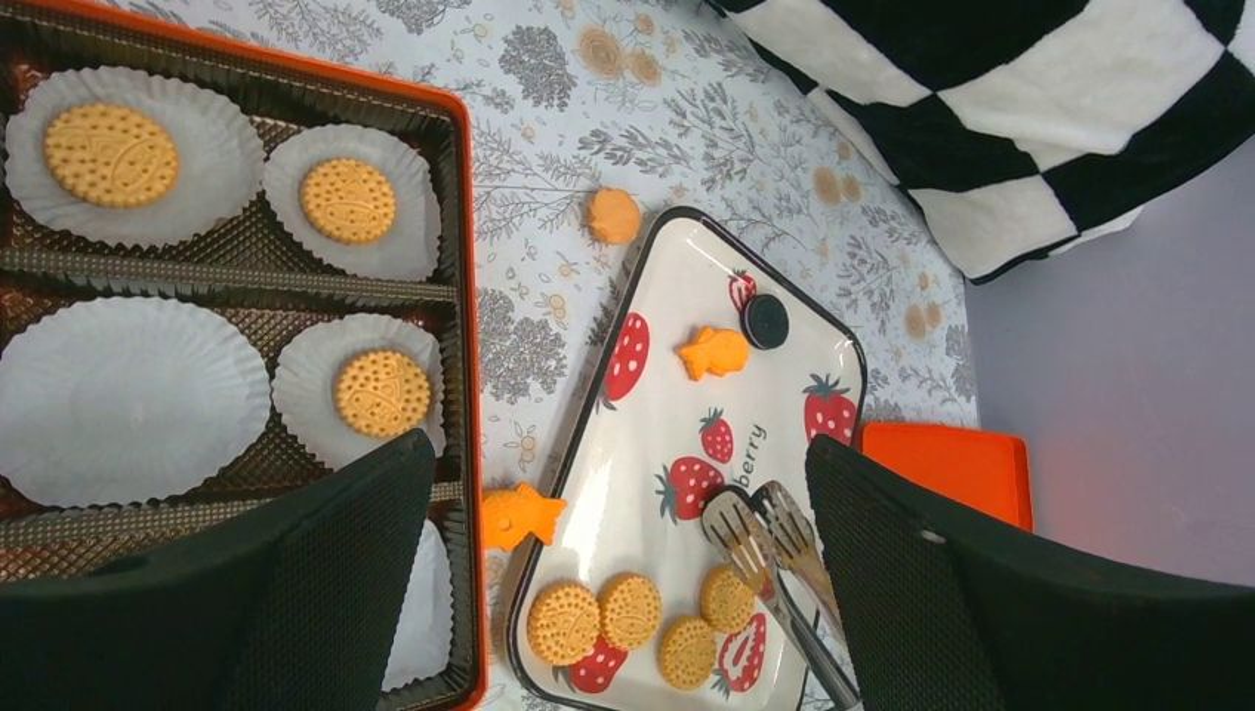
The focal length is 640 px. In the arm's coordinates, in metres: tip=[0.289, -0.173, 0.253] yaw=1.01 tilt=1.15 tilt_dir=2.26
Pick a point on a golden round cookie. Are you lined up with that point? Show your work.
Golden round cookie: pixel (111, 154)
Where the gripper would land, going straight down: (371, 459)
Gap right in the picture ~ -0.125 m
Gap up in the picture ~ 0.134 m
Picture right, in the arm's axes = (cos(yaw), sin(yaw)) = (cos(1.01), sin(1.01)) = (0.532, 0.847)
Picture up, in the arm's axes = (-sin(yaw), cos(yaw)) = (-0.847, 0.532)
Move = gap right * picture right + gap up * picture up = -0.125 * (0.532, 0.847) + 0.134 * (-0.847, 0.532) = (-0.180, -0.035) m
New position = tip + move = (0.289, -0.173) + (-0.180, -0.035) = (0.109, -0.208) m
Distance to move = sqrt((-0.180)**2 + (-0.035)**2) = 0.183 m
Lined up (within 0.02 m)? 0.183 >= 0.02, so no
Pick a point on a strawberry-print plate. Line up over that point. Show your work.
Strawberry-print plate: pixel (672, 437)
Where the gripper would land, going straight down: (371, 459)
Gap right in the picture ~ 0.211 m
Gap up in the picture ~ 0.021 m
Picture right, in the arm's axes = (cos(yaw), sin(yaw)) = (cos(1.01), sin(1.01)) = (0.532, 0.847)
Picture up, in the arm's axes = (-sin(yaw), cos(yaw)) = (-0.847, 0.532)
Move = gap right * picture right + gap up * picture up = 0.211 * (0.532, 0.847) + 0.021 * (-0.847, 0.532) = (0.094, 0.190) m
New position = tip + move = (0.289, -0.173) + (0.094, 0.190) = (0.383, 0.017) m
Distance to move = sqrt(0.094**2 + 0.190**2) = 0.212 m
Lined up to begin with (within 0.02 m)? 0.212 >= 0.02, so no
